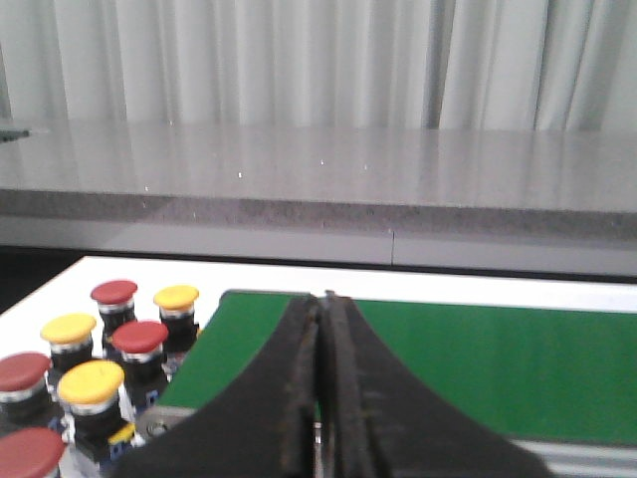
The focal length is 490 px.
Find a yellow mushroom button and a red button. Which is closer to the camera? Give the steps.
Yellow mushroom button: pixel (175, 298), depth ≈ 41.2 cm
Red button: pixel (23, 370), depth ≈ 31.6 cm
Comparison: 31.6 < 41.2
Answer: red button
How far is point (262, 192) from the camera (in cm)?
63.3
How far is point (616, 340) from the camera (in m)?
0.36
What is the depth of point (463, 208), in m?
0.58
